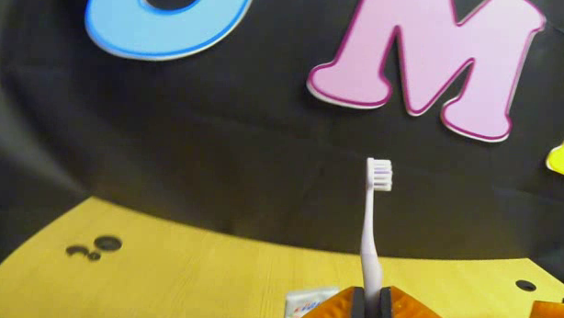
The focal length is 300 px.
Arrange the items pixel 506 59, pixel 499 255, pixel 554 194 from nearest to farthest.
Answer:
pixel 506 59, pixel 554 194, pixel 499 255

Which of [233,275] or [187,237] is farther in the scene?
[187,237]

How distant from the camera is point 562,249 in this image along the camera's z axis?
1.626ft

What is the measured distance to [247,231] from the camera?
52.6 cm

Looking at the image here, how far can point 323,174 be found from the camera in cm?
46.1

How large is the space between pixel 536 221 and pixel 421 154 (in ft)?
1.273

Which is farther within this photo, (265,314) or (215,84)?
(215,84)

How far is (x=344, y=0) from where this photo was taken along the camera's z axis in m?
0.352

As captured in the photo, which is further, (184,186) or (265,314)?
(184,186)

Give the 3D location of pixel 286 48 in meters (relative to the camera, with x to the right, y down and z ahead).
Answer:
(-0.003, -0.174, 0.388)

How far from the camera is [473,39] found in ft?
1.130

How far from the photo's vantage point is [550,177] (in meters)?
0.420

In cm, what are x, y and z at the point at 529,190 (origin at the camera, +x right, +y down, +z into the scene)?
(49.3, 7.7, 43.7)

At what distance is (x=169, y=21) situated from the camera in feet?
1.219

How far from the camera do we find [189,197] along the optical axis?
500mm

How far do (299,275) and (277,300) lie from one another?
0.268ft

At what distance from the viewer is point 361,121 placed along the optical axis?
0.421 meters

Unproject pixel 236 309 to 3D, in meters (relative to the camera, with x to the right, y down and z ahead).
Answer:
(-0.077, 0.224, 0.350)

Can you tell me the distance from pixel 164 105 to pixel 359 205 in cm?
36.9

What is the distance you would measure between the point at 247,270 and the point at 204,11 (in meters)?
0.442

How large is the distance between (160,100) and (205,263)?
29.0 centimetres

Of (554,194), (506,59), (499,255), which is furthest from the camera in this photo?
(499,255)

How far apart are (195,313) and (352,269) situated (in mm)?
294
